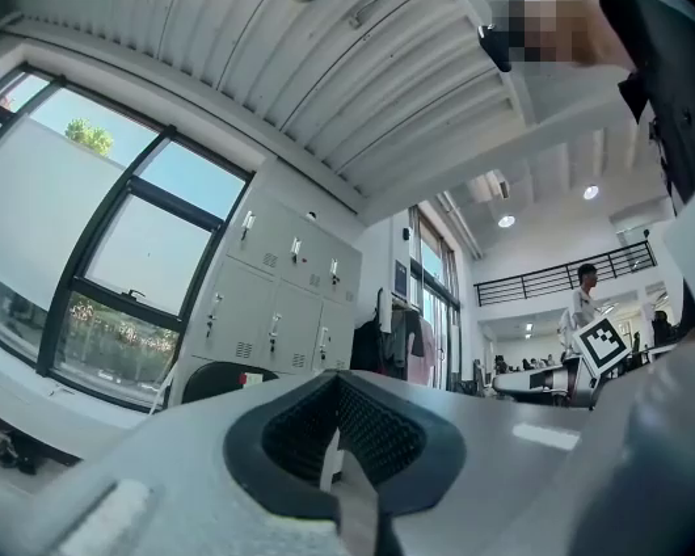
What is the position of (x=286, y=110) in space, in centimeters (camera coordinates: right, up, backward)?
(-52.1, 149.5, -139.6)

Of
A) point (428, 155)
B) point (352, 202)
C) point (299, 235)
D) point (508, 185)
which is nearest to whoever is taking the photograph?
point (299, 235)

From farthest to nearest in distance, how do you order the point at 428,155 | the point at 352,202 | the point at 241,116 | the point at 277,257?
1. the point at 352,202
2. the point at 428,155
3. the point at 241,116
4. the point at 277,257

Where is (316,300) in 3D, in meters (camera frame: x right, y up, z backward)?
(-0.171, -0.129, -1.093)

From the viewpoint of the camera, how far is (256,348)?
0.80m

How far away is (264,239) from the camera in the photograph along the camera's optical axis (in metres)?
0.93

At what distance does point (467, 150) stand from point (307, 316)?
1.88 metres

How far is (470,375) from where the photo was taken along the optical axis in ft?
15.27

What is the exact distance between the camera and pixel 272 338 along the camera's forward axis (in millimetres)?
859

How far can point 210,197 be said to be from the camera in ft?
4.69

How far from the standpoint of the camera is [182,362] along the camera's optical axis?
1.871 ft

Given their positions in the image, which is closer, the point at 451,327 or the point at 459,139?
the point at 459,139

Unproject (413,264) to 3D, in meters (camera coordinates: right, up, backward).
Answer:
(1.265, 0.261, -3.708)

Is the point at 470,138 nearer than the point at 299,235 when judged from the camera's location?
No

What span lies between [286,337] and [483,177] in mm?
5990

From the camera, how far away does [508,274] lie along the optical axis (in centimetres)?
573.3

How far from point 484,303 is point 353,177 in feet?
21.11

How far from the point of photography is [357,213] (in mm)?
2306

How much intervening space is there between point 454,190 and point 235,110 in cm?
540.2

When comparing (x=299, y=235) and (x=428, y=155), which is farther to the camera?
(x=428, y=155)

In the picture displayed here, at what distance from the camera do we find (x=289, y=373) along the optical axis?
878 millimetres

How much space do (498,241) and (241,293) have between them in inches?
316.19

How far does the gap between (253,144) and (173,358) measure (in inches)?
73.25
